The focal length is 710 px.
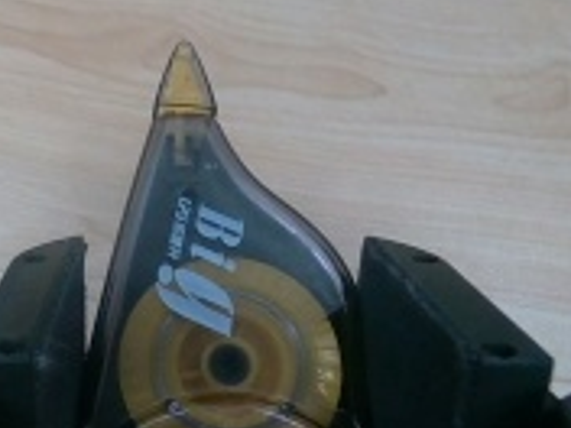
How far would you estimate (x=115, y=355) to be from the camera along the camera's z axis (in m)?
0.09

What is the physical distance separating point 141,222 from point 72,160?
88 mm

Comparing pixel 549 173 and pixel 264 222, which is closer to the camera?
pixel 264 222

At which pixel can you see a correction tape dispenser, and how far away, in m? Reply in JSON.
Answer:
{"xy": [225, 413], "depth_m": 0.084}

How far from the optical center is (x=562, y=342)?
0.17m

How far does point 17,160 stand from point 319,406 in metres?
0.12

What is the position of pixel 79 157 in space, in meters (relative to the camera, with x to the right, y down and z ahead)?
(-0.052, -0.014, 0.173)

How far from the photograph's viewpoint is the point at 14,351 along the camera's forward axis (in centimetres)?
7.1

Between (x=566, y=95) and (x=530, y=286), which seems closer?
(x=530, y=286)

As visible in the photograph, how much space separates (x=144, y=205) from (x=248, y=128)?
3.71 inches

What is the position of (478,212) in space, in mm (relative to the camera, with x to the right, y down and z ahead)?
(45, 0, 181)

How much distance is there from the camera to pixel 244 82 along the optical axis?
19.3cm

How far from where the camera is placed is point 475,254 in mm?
175

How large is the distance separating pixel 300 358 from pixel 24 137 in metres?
0.12

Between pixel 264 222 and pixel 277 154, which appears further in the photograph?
pixel 277 154

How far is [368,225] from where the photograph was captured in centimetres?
17.5

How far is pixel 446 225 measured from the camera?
17.8cm

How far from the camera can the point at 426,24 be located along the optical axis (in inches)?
8.37
